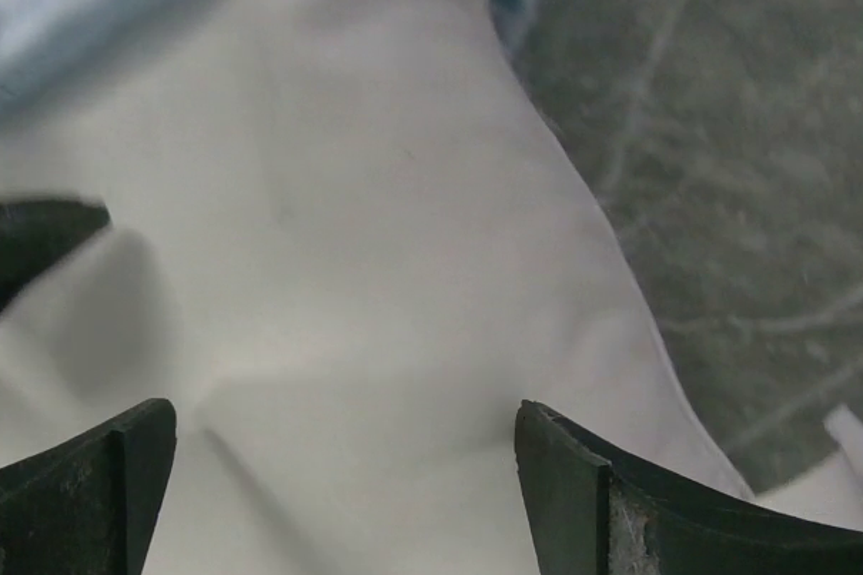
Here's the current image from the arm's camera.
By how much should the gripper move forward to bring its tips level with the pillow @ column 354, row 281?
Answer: 28 millimeters more.
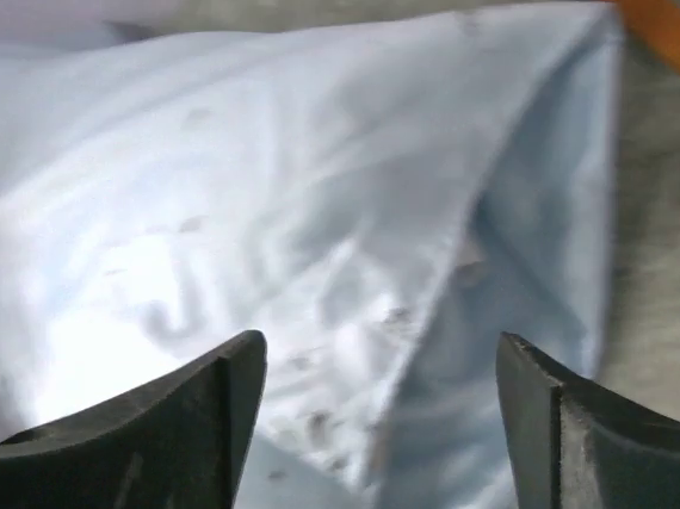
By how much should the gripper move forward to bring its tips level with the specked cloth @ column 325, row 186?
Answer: 79 millimeters more.
